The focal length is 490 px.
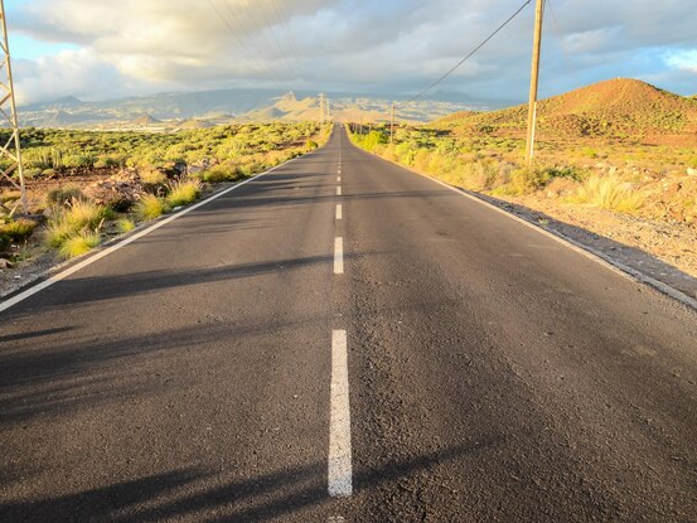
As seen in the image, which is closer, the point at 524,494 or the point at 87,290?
the point at 524,494

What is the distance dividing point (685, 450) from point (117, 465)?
349cm

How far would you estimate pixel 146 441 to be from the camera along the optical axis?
312 centimetres

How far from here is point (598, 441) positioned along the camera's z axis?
125 inches

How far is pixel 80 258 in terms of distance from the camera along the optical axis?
25.5 feet

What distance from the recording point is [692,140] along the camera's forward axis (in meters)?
66.4

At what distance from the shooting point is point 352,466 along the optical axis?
287 cm

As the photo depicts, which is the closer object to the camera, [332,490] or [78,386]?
[332,490]

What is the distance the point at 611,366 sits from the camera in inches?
166

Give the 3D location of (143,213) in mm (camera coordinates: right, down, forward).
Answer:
(-5005, -1169, 11938)

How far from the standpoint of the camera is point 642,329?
5000mm

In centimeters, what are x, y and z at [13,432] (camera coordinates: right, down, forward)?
(-220, 113, 322)

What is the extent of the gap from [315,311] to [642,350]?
3174mm

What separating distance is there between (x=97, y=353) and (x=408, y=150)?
3594cm

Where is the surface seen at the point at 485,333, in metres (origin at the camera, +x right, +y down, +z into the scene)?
(1.35, 0.71, 4.82)

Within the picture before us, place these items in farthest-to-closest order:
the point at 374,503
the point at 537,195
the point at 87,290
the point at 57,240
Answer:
the point at 537,195, the point at 57,240, the point at 87,290, the point at 374,503

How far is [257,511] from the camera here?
8.34ft

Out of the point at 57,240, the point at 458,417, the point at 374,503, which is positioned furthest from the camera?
the point at 57,240

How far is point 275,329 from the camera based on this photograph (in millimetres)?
4862

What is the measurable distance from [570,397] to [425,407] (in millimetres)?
1127

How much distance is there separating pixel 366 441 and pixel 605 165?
2937 centimetres

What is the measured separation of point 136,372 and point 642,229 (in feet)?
33.5

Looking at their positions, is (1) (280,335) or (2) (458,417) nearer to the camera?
(2) (458,417)
